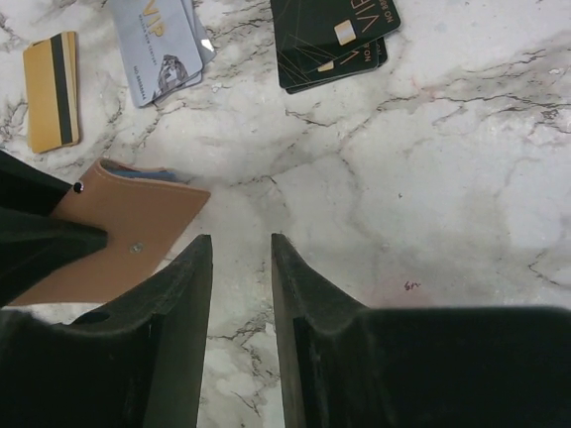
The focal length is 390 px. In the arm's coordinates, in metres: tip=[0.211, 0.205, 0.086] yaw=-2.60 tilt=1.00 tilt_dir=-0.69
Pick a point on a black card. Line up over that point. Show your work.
Black card: at (331, 1)
Going straight down, the gripper lands at: (306, 232)
Error right in the picture ≈ 0.019 m
Error up in the picture ≈ 0.121 m
Picture right, in the arm's axes = (cos(yaw), sin(yaw)) = (cos(-2.60), sin(-2.60)) = (-0.857, -0.516)
Picture up, in the arm's axes = (-sin(yaw), cos(yaw)) = (0.516, -0.857)
Move = error right · picture right + error up · picture up = 0.019 · (-0.857, -0.516) + 0.121 · (0.516, -0.857) = (0.046, -0.114) m
Goal = tip + move = (0.211, 0.205) + (0.046, -0.114) = (0.257, 0.091) m
Length of the move = √(0.046² + (-0.114)²) = 0.123 m
Lined up before the move (within 0.02 m)? 0.123 ≥ 0.02, so no
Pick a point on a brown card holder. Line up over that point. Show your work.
Brown card holder: at (145, 214)
Going straight down, the gripper lands at: (306, 232)
Error right in the picture ≈ -0.079 m
Error up in the picture ≈ 0.012 m
Picture right, in the arm's axes = (cos(yaw), sin(yaw)) = (cos(-2.60), sin(-2.60)) = (-0.857, -0.516)
Picture up, in the arm's axes = (-sin(yaw), cos(yaw)) = (0.516, -0.857)
Move = error right · picture right + error up · picture up = -0.079 · (-0.857, -0.516) + 0.012 · (0.516, -0.857) = (0.074, 0.030) m
Goal = tip + move = (0.211, 0.205) + (0.074, 0.030) = (0.285, 0.235) m
Length of the move = √(0.074² + 0.030²) = 0.080 m
Lined up before the move (within 0.02 m)? 0.080 ≥ 0.02, so no
